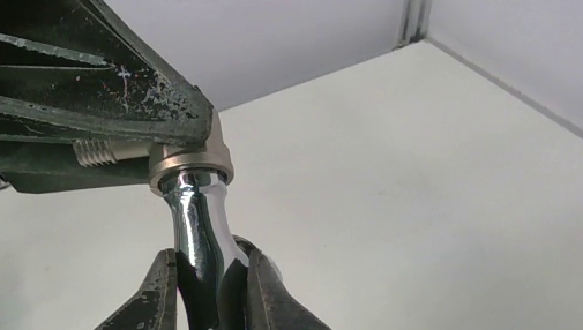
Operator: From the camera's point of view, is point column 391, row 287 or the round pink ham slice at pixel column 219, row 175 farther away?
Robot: Not in view.
Operator: I want to know how far point column 387, row 291 is from the camera. I need it in cm.
Robot: 47.9 centimeters.
Operator: Answer this for the image: the faucets at pixel column 200, row 233 closer to the camera than point column 143, row 264?
Robot: Yes.
Operator: I want to know how far point column 491, row 52 is from the camera. I need it in cm.
Robot: 75.5 centimeters.
